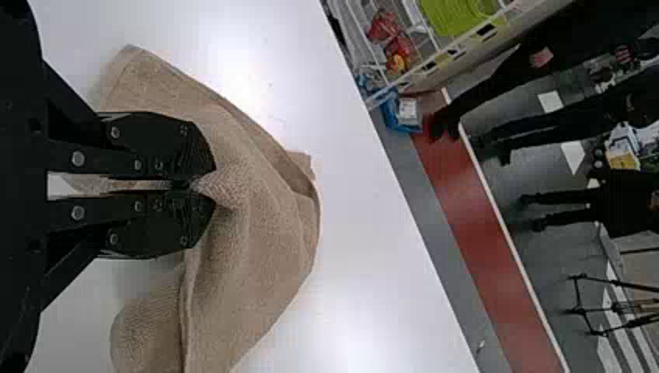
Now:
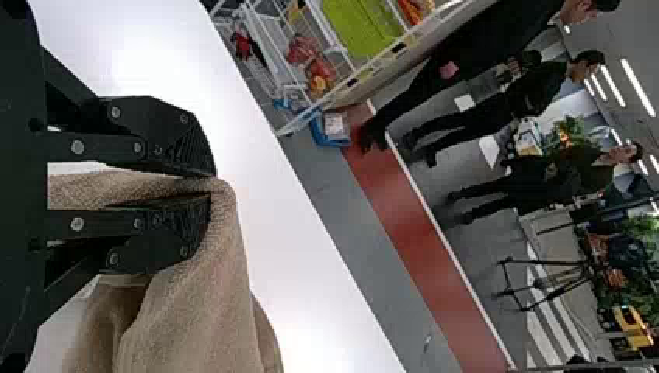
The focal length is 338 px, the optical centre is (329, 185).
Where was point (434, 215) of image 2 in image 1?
[503, 217]
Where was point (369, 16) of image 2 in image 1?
out of view
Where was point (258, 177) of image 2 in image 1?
[345, 133]
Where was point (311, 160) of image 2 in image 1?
hidden
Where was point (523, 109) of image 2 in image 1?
[625, 108]
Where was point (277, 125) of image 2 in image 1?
hidden
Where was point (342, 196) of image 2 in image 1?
[407, 183]
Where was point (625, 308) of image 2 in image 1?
out of view
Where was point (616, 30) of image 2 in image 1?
out of view
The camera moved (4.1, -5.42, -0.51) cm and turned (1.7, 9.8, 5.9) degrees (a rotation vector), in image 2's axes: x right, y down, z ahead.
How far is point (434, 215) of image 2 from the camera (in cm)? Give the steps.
Same point in image 1: (503, 217)
Lens distortion: small
Without the rotation = (503, 217) rotated by (-1.7, -9.8, -5.9) degrees = (438, 211)
Parallax in x = 438 − 434 = 4 px, too small to triangulate
Depth by eye ≈ 324.2 cm
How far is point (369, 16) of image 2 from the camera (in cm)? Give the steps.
Same point in image 1: out of view, so can't triangulate
Depth by eye ≈ 139.5 cm
